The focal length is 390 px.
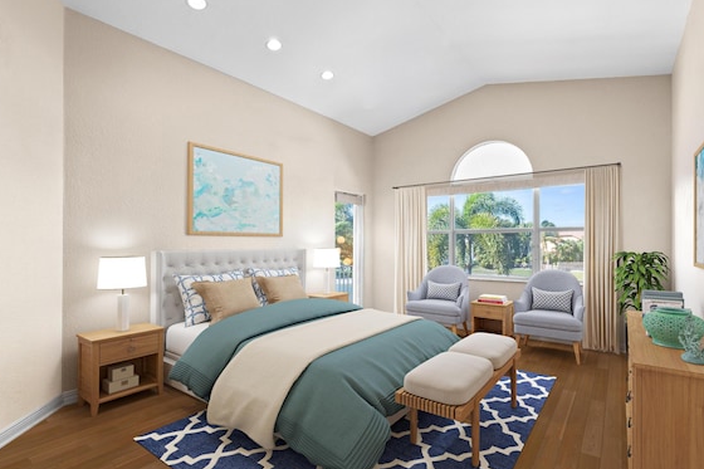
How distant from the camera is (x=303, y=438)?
2.11 m

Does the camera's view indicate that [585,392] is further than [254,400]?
Yes

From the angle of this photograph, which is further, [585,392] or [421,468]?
[585,392]

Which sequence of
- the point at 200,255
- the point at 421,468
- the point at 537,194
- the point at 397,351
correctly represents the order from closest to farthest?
1. the point at 421,468
2. the point at 397,351
3. the point at 200,255
4. the point at 537,194

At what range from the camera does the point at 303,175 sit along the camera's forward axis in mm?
5178

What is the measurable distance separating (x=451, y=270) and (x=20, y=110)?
4.68 m

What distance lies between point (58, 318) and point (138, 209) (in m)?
1.06

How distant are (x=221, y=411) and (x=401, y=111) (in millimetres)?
4620

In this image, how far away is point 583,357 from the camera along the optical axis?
13.8ft

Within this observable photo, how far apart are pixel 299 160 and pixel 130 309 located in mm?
2666

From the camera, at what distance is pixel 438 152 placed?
18.9 feet

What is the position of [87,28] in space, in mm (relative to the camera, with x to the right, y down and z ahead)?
(-2092, -1632, 3182)

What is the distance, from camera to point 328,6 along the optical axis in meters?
3.38

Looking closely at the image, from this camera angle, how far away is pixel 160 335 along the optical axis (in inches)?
126

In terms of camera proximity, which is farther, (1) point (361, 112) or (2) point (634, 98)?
(1) point (361, 112)

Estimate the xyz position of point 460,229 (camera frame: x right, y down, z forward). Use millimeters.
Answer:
(1623, -73, 5726)

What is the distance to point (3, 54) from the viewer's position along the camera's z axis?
2.51 meters

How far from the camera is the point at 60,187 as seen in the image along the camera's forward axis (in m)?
2.99

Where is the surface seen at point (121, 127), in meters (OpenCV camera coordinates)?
(-1.96, -0.91, 3.39)

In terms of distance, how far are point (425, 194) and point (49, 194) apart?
4.44 m

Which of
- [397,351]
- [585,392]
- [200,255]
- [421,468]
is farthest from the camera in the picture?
[200,255]

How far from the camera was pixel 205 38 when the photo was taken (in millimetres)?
3611

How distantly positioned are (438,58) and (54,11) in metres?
3.51
